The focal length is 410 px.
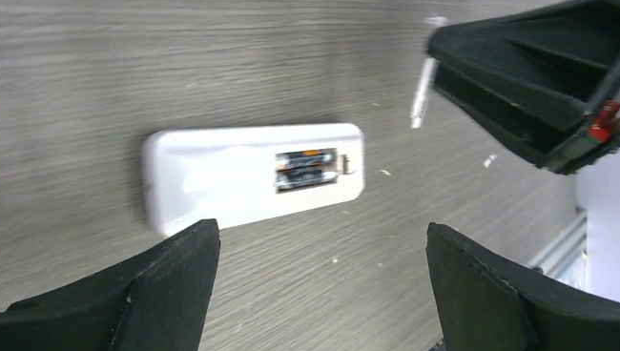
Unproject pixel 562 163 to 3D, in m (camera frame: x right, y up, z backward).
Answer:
(0.129, 0.006, -0.204)

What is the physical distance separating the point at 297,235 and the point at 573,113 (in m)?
0.16

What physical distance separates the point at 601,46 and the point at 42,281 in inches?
10.35

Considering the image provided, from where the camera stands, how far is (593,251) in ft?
2.15

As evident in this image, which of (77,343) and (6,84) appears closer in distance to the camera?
(77,343)

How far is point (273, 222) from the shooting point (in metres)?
0.24

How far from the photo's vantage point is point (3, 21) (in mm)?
156

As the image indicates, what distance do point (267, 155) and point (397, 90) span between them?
0.14 meters

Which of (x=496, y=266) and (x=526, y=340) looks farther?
(x=496, y=266)

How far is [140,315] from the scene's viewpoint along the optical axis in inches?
3.49

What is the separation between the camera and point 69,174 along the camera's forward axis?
6.83 inches

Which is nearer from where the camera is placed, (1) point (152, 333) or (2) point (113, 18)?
(1) point (152, 333)

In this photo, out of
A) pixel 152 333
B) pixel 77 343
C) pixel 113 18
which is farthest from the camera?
pixel 113 18

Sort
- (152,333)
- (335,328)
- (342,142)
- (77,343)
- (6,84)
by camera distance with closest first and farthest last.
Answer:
(77,343) < (152,333) < (6,84) < (342,142) < (335,328)

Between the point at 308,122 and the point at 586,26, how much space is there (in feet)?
0.50

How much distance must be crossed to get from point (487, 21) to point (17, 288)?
0.773ft

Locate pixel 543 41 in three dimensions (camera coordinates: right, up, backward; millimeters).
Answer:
(110, 63, -188)

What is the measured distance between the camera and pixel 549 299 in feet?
0.25

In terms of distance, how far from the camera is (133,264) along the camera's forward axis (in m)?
0.10

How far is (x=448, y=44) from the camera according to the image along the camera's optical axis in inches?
7.73

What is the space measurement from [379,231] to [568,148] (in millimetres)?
148

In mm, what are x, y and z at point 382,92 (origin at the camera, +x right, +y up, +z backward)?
(52, 60, -297)

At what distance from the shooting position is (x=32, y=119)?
0.16 meters
